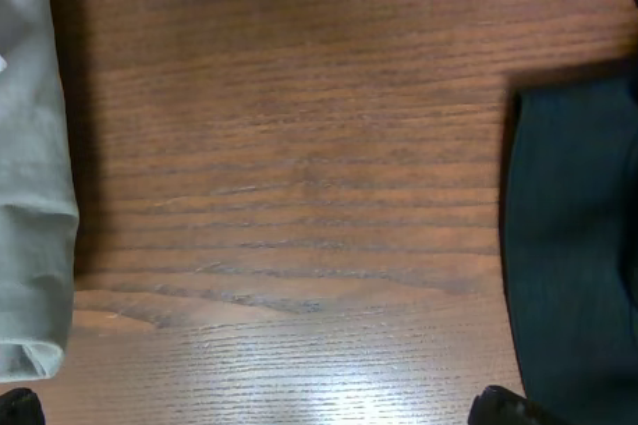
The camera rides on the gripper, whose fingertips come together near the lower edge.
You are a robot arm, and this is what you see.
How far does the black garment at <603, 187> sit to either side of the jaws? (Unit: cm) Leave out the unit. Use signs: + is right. 17.5
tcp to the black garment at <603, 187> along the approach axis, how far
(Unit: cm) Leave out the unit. 14.7
